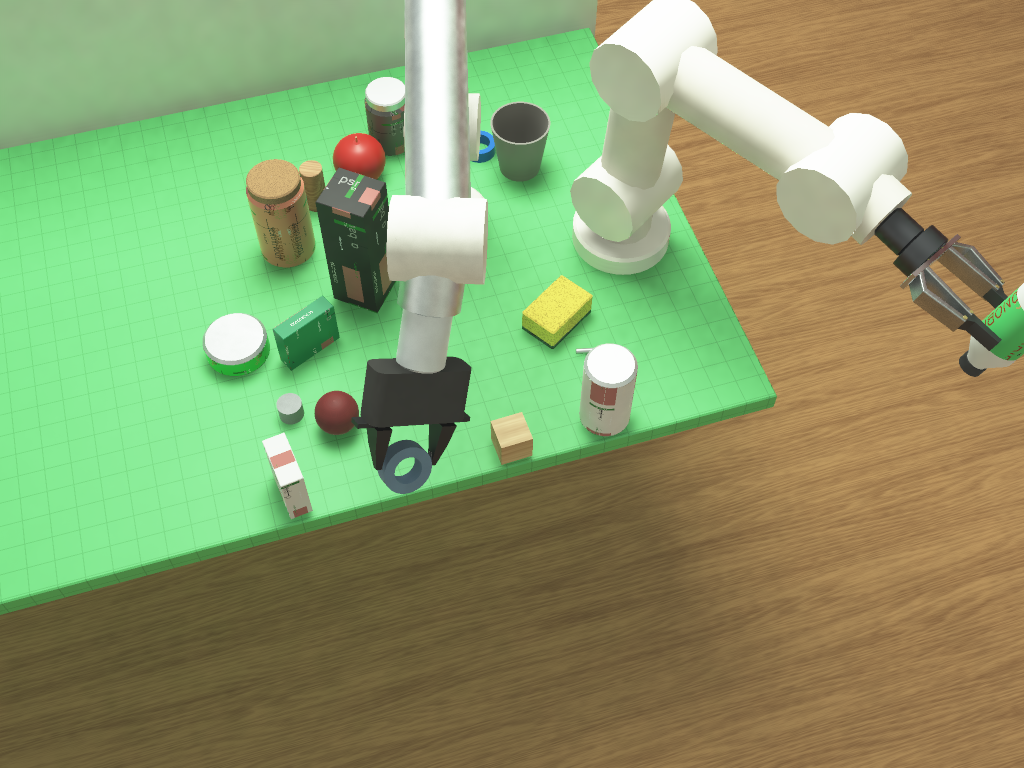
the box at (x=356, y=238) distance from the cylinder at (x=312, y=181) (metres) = 0.22
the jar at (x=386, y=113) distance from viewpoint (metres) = 1.77
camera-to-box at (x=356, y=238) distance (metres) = 1.55
